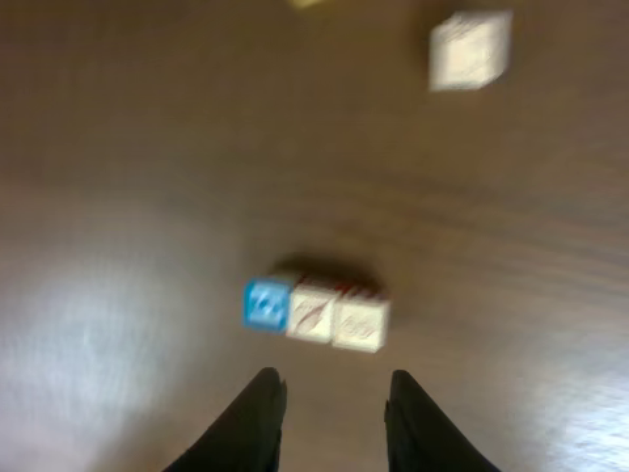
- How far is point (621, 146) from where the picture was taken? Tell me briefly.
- The camera is 238 millimetres from point (621, 146).
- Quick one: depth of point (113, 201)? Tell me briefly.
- I'd estimate 323 millimetres.
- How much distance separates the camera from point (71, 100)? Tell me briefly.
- Somewhere near 317 millimetres.
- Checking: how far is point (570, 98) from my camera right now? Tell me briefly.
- 240 millimetres from the camera.
